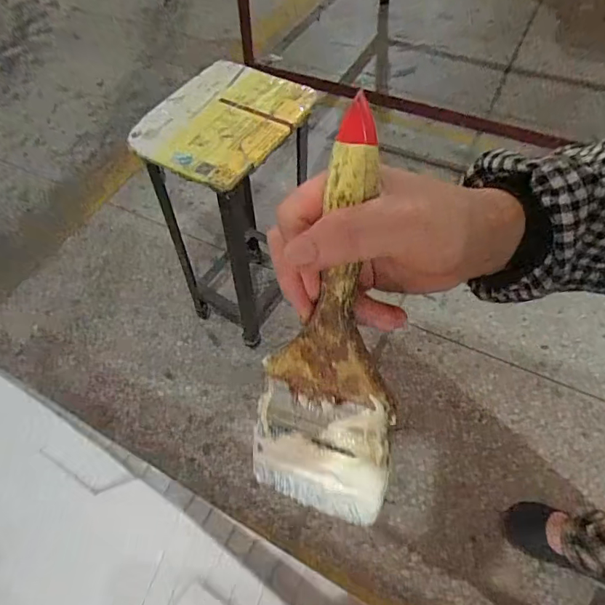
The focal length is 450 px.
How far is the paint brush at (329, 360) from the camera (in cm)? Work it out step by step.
Opposite edges: (362, 92), (312, 507)
Physical size across the view ≈ 20.5 cm
Apparent size = √((362 - 312)² + (507 - 92)²) = 418 px
Distance = focal length · physical size / apparent size = 450 · 20.5 / 418 = 22.1 cm
